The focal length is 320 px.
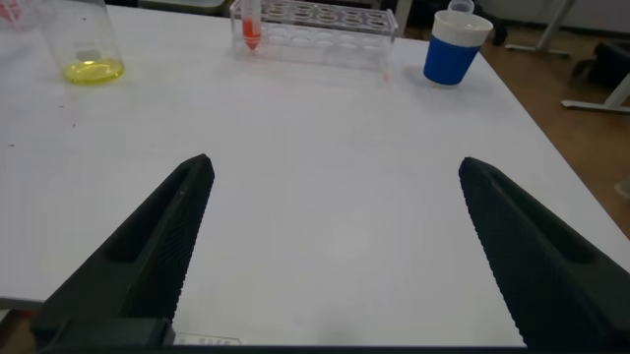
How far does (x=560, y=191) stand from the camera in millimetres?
340

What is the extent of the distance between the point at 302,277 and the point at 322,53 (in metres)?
0.39

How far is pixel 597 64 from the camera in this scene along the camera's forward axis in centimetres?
229.9

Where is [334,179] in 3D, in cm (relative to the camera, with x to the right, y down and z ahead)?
(2.2, -0.1, 32.3)

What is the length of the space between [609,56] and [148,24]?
2915 millimetres

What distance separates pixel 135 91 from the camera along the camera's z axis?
40.6cm

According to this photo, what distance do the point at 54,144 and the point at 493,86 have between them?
594 mm

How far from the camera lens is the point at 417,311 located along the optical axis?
232 millimetres

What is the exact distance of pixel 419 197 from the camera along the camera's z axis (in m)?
0.32

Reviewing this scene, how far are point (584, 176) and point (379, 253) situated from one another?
179.5 centimetres

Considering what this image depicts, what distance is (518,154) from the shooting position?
0.38 m

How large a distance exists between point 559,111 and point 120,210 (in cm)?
246.6

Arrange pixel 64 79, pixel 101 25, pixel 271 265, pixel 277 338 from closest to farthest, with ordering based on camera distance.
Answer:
pixel 277 338 → pixel 271 265 → pixel 101 25 → pixel 64 79

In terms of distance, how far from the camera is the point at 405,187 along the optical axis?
1.060 feet

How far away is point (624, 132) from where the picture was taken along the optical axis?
1877 millimetres

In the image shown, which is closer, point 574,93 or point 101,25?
point 101,25

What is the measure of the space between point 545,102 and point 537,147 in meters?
2.12

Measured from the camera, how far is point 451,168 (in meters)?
0.35

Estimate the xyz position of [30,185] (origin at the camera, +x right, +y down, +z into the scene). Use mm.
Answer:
(-253, 5, 283)

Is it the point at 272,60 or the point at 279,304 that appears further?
the point at 272,60

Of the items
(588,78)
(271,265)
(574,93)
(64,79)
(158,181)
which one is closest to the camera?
(271,265)

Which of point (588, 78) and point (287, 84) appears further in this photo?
point (588, 78)

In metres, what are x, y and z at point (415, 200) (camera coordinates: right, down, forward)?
(0.101, 0.019, 0.312)
